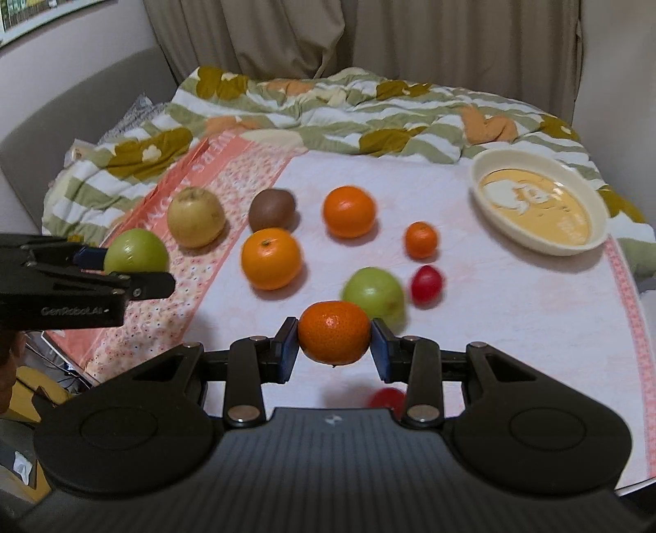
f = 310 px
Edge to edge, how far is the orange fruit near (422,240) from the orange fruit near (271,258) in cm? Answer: 10.0 centimetres
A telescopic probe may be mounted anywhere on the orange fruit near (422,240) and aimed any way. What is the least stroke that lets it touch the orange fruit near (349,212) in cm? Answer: 3.4 centimetres
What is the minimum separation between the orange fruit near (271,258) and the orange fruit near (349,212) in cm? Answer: 4.5 centimetres
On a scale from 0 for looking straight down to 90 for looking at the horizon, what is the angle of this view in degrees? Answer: 40°
